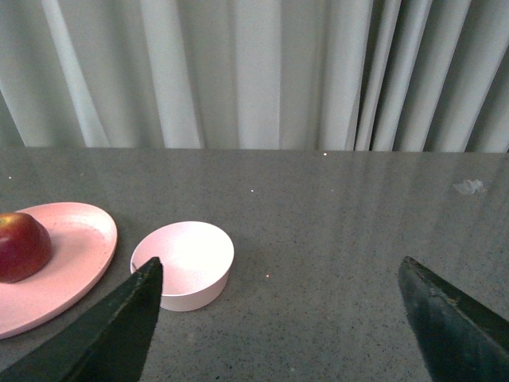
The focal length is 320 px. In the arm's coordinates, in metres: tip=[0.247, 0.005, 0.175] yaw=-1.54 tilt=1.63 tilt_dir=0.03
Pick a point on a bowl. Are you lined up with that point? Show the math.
Bowl: at (195, 251)
Where the gripper would land if lowered vertically: below the picture
Offset right in the picture ≈ -0.100 m
Offset up in the picture ≈ 0.282 m
Picture right, in the arm's axes = (cos(yaw), sin(yaw)) = (cos(-1.54), sin(-1.54)) = (0.031, -1.000)
Picture up, in the arm's axes = (-sin(yaw), cos(yaw)) = (1.000, 0.031)
Move = offset right × picture right + offset up × picture up = -0.100 × (0.031, -1.000) + 0.282 × (1.000, 0.031) = (0.279, 0.109) m
Target = tip + move = (0.247, 0.005) + (0.279, 0.109) = (0.526, 0.114) m
Distance to move = √(0.279² + 0.109²) = 0.300 m
Lined up (within 0.02 m)? 0.300 ≥ 0.02, so no
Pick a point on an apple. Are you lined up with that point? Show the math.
Apple: at (25, 242)
Where the gripper would land if lowered vertically: below the picture
Offset right in the picture ≈ -0.299 m
Offset up in the picture ≈ 0.239 m
Picture right, in the arm's axes = (cos(yaw), sin(yaw)) = (cos(-1.54), sin(-1.54)) = (0.031, -1.000)
Picture up, in the arm's axes = (-sin(yaw), cos(yaw)) = (1.000, 0.031)
Move = offset right × picture right + offset up × picture up = -0.299 × (0.031, -1.000) + 0.239 × (1.000, 0.031) = (0.230, 0.306) m
Target = tip + move = (0.247, 0.005) + (0.230, 0.306) = (0.477, 0.311) m
Distance to move = √(0.230² + 0.306²) = 0.383 m
Lined up (within 0.02 m)? 0.383 ≥ 0.02, so no
